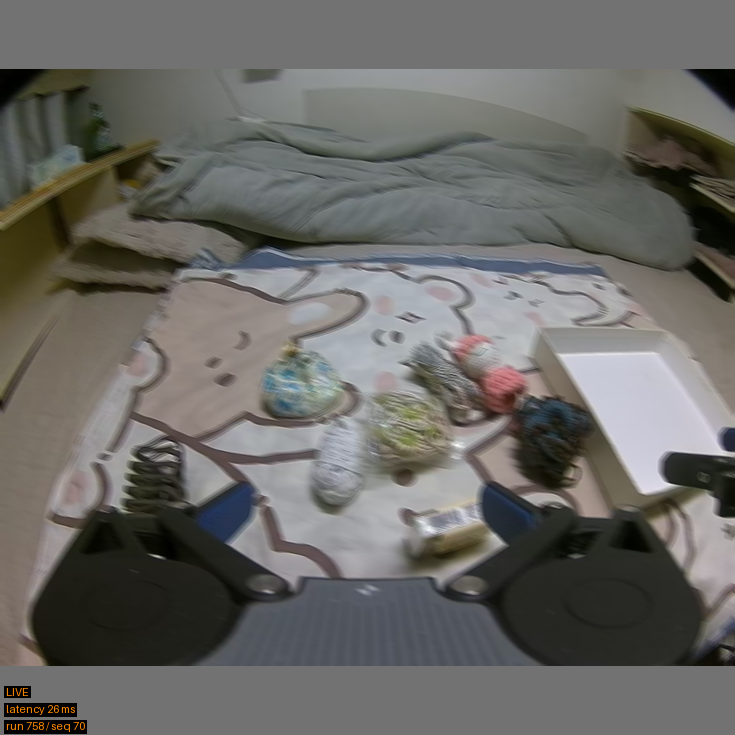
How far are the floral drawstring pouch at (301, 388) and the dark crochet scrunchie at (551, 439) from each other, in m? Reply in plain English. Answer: It's about 0.269 m.
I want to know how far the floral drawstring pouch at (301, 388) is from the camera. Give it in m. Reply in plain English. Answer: 0.376 m from the camera.
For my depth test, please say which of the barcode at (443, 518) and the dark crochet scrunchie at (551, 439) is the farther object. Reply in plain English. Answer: The dark crochet scrunchie is the farther one.
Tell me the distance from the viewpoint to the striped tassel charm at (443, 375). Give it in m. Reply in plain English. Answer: Looks like 0.383 m.
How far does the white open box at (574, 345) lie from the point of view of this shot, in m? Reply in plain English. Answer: Roughly 0.450 m from the viewpoint.
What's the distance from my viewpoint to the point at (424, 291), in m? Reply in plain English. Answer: Roughly 0.554 m from the viewpoint.
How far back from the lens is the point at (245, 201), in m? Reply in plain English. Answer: That's 0.597 m.
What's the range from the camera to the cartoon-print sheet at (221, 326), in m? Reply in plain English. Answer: About 0.497 m from the camera.
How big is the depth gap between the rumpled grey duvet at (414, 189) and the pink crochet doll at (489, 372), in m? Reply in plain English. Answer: 0.364 m more distance.
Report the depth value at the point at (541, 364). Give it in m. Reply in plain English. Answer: Its depth is about 0.431 m.
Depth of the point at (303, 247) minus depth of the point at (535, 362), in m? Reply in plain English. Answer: It's 0.277 m deeper.
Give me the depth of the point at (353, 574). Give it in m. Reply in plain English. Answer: About 0.260 m.
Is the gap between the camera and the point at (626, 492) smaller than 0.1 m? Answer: no
